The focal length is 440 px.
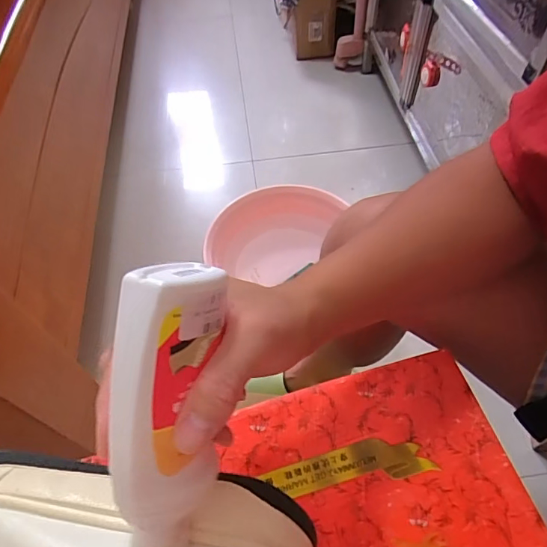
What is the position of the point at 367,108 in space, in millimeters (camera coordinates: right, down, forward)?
(280, -497, 1290)

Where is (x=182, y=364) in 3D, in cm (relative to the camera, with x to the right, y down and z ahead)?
(-3.6, 3.5, 17.3)

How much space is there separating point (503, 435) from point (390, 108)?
0.95m

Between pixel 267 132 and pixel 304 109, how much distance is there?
0.25 metres

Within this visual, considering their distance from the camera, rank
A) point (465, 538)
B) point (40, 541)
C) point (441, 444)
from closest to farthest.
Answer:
1. point (40, 541)
2. point (465, 538)
3. point (441, 444)

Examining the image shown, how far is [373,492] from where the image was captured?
0.30 m

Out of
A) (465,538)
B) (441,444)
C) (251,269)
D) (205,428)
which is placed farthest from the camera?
(251,269)

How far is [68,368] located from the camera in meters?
0.67

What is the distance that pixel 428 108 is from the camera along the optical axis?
0.91 meters

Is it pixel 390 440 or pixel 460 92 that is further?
pixel 460 92

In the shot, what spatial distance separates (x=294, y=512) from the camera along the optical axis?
0.23 m

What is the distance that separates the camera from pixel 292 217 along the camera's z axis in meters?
0.95

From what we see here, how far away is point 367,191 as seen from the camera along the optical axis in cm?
120.9

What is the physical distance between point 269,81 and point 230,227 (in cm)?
74.9

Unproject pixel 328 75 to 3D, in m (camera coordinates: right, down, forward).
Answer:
(0.178, -0.637, 1.378)

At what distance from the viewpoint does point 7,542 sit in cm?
21.3

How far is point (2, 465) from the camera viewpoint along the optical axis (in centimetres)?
23.3

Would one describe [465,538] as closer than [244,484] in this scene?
No

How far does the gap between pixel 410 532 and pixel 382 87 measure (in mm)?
1312

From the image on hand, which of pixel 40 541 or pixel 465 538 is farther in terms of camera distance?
pixel 465 538

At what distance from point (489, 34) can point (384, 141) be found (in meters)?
0.52

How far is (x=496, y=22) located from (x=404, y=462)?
0.65 metres

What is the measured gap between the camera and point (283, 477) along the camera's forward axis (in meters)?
0.30
